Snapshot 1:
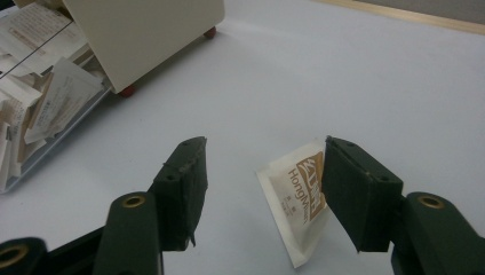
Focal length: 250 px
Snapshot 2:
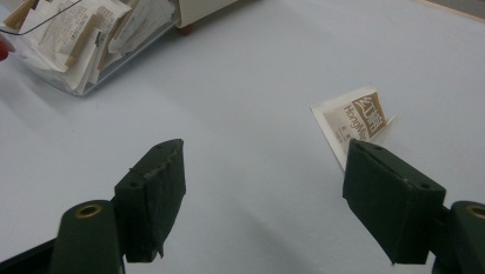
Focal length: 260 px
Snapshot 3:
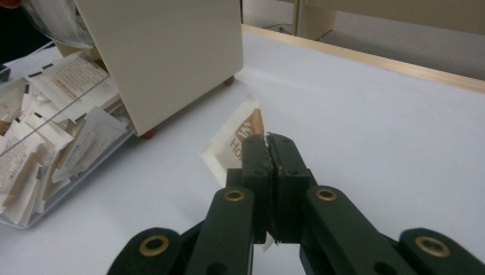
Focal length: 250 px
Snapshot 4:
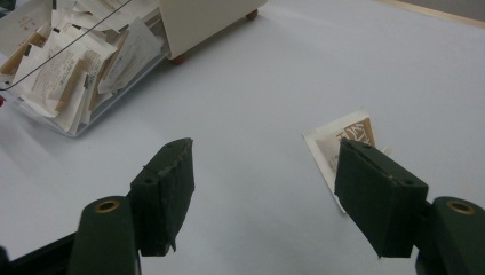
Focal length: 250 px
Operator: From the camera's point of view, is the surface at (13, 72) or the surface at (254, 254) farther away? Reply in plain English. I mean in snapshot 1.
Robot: The surface at (13, 72) is the farther one.
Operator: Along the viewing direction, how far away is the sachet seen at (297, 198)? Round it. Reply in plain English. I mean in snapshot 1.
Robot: Depth: 6 inches.
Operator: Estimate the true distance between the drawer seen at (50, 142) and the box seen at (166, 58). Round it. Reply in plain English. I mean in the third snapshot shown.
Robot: It comes to 4 inches.
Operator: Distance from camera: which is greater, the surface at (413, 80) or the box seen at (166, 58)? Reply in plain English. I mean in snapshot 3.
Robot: The surface at (413, 80) sits farther back.
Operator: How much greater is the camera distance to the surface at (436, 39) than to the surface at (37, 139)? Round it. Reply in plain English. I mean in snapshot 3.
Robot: 58 inches.
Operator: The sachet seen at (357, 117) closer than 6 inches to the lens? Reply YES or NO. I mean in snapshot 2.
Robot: NO
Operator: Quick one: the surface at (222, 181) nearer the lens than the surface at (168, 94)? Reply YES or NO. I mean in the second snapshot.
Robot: YES
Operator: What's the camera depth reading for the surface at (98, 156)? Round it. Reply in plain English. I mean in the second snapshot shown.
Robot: 7 inches from the camera.
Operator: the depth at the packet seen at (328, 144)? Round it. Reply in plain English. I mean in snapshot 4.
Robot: The depth is 7 inches.
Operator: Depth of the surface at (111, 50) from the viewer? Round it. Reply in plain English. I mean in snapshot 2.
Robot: The surface at (111, 50) sits about 8 inches away.
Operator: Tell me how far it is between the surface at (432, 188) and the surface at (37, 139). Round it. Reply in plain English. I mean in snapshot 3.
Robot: Best guess: 12 inches.
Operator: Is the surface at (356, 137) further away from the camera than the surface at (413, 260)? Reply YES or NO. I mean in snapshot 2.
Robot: YES
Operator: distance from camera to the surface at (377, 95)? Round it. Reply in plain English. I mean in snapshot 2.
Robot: About 7 inches from the camera.
